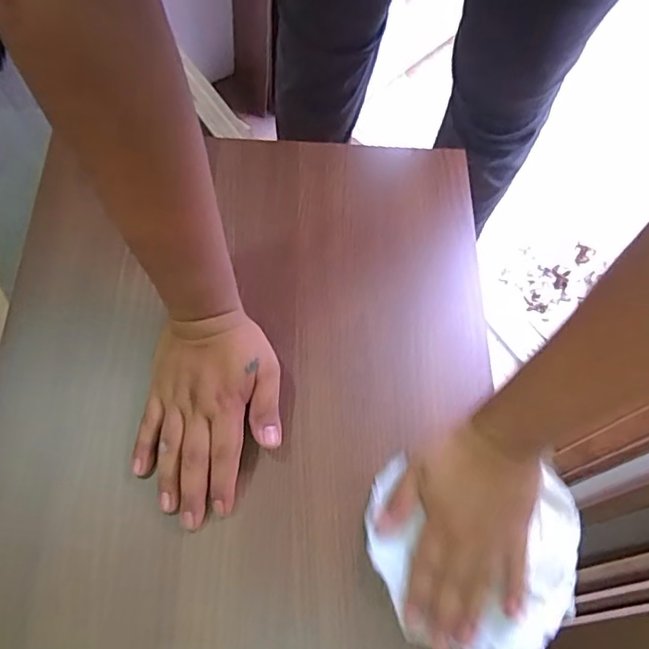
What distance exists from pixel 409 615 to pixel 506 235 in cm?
89.4

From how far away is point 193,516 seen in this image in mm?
380

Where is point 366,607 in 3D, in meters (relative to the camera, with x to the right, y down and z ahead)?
(0.032, 0.214, 0.370)

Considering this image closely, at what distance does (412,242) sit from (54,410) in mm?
360

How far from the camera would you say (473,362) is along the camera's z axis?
466 mm

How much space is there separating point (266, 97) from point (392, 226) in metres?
0.684

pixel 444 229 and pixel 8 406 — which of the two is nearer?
pixel 8 406

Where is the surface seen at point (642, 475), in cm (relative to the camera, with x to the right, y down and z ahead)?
(40.0, 19.0, 64.0)

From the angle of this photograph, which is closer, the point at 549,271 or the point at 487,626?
the point at 487,626

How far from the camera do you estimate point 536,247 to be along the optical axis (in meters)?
1.087

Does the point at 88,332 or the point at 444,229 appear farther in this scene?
the point at 444,229

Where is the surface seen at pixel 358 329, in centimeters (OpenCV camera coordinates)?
(3.1, 0.6, 47.5)

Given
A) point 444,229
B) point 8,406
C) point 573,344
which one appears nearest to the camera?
point 573,344

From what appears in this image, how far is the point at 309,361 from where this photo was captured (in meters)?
0.458

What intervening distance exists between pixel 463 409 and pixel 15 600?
1.239ft

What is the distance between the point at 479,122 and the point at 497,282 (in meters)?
0.494

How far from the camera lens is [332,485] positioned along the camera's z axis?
0.410 metres

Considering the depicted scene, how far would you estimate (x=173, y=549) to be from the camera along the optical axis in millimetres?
379

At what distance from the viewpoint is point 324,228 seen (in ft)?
1.728

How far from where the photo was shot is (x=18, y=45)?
0.915 feet

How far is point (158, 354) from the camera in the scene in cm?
42.3

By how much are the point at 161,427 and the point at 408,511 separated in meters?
0.204

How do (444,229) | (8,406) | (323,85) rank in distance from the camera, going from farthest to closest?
(323,85), (444,229), (8,406)
